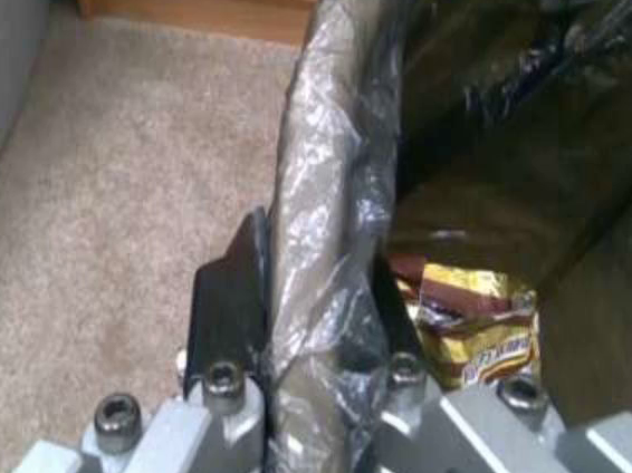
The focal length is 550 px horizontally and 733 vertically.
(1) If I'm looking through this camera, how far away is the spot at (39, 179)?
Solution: I'd estimate 56.3 cm.
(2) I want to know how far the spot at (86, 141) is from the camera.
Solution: I'd estimate 60.6 cm.
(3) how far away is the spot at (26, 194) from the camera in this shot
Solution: Looks like 54.8 cm.
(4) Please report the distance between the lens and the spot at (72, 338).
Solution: Roughly 46.1 cm from the viewpoint.
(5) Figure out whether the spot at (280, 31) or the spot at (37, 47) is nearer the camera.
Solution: The spot at (37, 47), it seems.
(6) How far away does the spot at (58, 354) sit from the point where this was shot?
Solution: 45.0 cm, roughly.
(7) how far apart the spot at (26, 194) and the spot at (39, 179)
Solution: It's about 2.2 cm.
